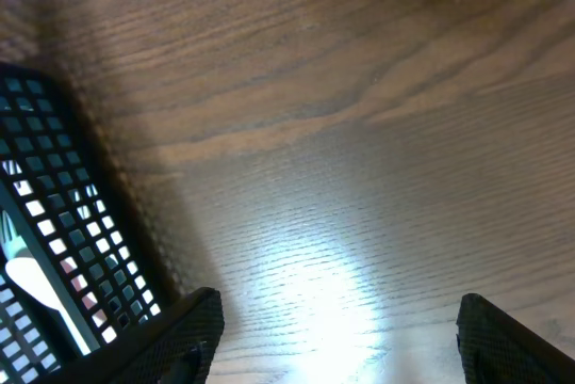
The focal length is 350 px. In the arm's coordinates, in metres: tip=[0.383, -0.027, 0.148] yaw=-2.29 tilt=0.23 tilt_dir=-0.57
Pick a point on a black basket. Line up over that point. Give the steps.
Black basket: pixel (65, 207)
Going straight down, the gripper lands at: (346, 193)
Gap right in the image ≈ -0.175 m
Gap up in the image ≈ 0.000 m
Image right, in the arm's axes = (cos(yaw), sin(yaw)) = (cos(-2.29), sin(-2.29)) = (-0.659, -0.752)
Image up, in the arm's axes = (-sin(yaw), cos(yaw)) = (0.752, -0.659)
Move = gap right × image right + gap up × image up = -0.175 × (-0.659, -0.752) + 0.000 × (0.752, -0.659) = (0.115, 0.132) m
Goal = tip + move = (0.383, -0.027) + (0.115, 0.132) = (0.498, 0.105) m
Length of the move = √(0.115² + 0.132²) = 0.175 m
Lined up already (within 0.02 m)? 0.175 ≥ 0.02, so no
